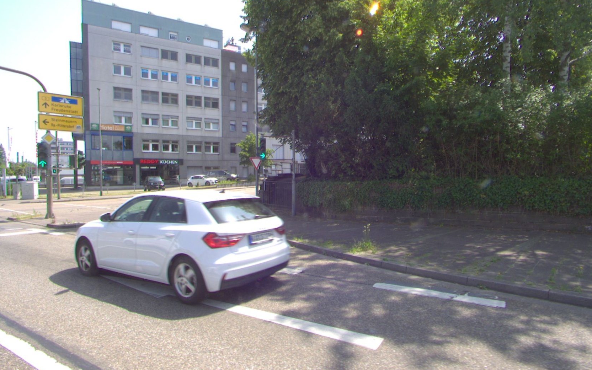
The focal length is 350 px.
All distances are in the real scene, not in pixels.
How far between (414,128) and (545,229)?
427 centimetres

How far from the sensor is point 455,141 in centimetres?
1116

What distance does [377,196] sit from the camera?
11.6m

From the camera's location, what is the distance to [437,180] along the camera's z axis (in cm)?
1069

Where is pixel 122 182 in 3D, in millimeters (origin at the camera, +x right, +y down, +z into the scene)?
(-23891, -289, 48064)

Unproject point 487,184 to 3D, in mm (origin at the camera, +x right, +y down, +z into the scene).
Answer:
(5380, -9, 9818)

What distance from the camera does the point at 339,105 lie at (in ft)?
38.9

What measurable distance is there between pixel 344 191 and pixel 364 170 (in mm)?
1321

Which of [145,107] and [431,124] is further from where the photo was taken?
[145,107]

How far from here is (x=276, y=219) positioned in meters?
4.95

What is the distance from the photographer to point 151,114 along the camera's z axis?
158 feet

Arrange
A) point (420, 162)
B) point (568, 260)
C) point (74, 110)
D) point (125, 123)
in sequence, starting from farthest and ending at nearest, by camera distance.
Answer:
point (125, 123)
point (74, 110)
point (420, 162)
point (568, 260)

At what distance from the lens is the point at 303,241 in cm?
857

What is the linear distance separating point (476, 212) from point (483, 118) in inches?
101

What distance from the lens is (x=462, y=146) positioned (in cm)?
1035

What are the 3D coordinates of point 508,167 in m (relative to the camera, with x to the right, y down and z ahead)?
(6.00, -0.46, 9.89)

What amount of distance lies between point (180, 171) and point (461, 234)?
4617 centimetres

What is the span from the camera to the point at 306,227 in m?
11.0

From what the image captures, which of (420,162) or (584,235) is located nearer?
(584,235)

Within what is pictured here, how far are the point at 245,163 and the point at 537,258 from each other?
44327 mm

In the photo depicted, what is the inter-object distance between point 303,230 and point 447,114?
18.2 feet

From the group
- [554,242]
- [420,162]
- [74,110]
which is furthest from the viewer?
[74,110]

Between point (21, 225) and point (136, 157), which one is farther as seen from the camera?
point (136, 157)
